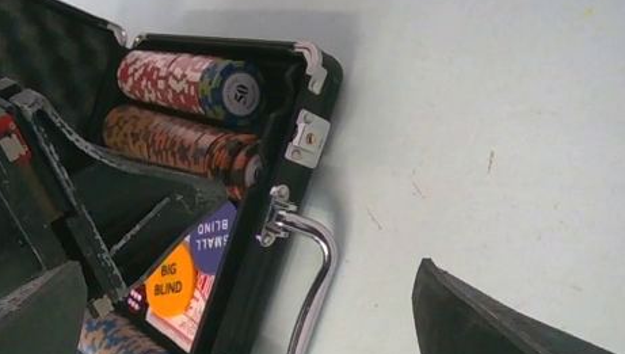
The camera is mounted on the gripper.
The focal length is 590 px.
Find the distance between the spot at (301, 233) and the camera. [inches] 12.8in.
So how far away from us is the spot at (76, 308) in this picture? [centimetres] 13.4cm.
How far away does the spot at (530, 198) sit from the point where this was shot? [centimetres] 26.6cm.
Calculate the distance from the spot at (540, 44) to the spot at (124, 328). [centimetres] 29.8cm.
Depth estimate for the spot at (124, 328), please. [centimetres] 37.9cm.
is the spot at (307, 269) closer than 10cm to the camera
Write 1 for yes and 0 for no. 0
